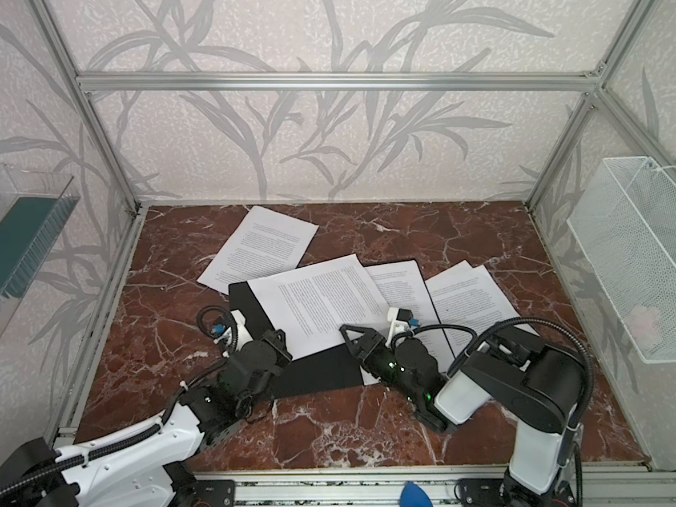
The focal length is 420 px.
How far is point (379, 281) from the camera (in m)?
1.057
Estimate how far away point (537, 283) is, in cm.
107.7
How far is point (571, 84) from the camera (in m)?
0.962
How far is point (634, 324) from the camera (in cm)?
75.4
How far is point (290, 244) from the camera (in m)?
1.144
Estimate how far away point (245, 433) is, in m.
0.836
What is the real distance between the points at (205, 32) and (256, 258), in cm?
54.5
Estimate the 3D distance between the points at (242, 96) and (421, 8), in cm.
44.0
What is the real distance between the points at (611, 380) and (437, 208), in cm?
59.5
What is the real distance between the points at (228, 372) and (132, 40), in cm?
74.0
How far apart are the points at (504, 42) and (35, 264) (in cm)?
102.0
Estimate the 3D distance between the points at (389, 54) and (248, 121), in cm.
37.6
